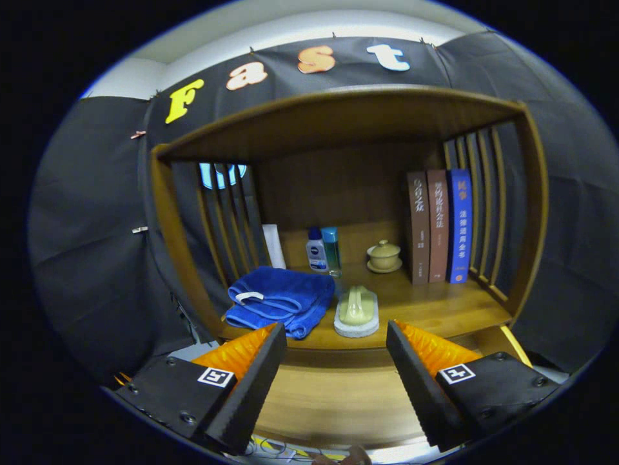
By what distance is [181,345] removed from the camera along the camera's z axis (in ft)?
3.580

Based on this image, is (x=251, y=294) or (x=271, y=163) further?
(x=271, y=163)

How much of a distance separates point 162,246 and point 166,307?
46.9cm

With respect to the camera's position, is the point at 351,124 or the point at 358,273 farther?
the point at 358,273

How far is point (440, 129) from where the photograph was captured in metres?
0.312

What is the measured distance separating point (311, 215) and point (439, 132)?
40.9 cm

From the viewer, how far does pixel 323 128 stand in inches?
12.33

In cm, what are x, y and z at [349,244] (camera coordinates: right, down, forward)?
(11.0, 3.8, 57.9)

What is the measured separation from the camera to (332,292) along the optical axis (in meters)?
0.419

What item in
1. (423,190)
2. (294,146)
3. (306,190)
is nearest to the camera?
(423,190)

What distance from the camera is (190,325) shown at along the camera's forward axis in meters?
1.172

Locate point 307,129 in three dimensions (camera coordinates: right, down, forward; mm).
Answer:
(-9, -196, 313)

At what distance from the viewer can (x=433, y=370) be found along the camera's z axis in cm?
6.2

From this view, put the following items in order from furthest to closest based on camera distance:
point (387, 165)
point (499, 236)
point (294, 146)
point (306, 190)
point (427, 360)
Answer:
point (306, 190), point (387, 165), point (294, 146), point (499, 236), point (427, 360)

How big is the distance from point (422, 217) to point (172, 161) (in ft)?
1.579

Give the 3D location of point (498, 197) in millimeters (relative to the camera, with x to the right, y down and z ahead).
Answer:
(321, -77, 251)

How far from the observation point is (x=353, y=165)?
0.519 metres

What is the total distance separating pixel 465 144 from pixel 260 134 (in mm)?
411

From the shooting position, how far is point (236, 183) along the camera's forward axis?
0.486m

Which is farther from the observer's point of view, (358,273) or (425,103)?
(358,273)

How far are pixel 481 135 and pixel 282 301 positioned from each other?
20.36 inches

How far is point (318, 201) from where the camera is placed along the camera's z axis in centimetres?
56.7

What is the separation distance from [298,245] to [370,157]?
13.57 inches
